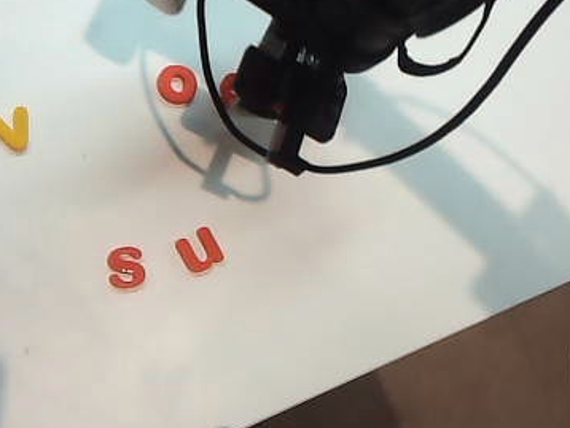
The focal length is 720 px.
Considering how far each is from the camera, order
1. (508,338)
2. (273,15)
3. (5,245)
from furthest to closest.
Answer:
(508,338), (5,245), (273,15)

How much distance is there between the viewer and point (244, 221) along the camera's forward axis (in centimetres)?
45.1

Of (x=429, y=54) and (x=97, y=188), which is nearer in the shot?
(x=97, y=188)

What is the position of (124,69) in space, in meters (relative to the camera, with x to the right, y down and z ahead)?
(-0.099, -0.090, 0.446)

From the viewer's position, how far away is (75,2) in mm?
445

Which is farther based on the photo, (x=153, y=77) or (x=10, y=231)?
(x=153, y=77)

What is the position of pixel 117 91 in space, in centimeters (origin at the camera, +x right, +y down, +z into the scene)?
(-10.3, -7.5, 44.2)

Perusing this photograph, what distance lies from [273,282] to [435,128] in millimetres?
169

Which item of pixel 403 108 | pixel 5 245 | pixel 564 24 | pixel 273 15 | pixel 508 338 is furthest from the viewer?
pixel 508 338

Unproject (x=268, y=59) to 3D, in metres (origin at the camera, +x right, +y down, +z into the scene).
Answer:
(-0.009, -0.080, 0.368)

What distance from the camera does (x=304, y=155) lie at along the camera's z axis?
0.48 m

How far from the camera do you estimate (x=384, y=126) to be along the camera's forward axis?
50.1 centimetres

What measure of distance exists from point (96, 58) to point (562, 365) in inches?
46.89

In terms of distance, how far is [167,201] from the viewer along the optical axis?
17.23 inches

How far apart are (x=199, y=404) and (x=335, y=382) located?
0.08 m

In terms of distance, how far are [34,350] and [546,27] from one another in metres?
0.45

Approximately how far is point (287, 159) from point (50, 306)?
160 mm

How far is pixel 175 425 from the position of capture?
16.29 inches

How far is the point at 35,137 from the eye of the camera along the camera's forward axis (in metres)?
0.42

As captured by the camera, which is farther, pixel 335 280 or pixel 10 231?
pixel 335 280

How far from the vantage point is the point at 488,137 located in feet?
1.73

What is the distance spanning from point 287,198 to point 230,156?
0.149 feet

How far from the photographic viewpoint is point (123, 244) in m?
0.42
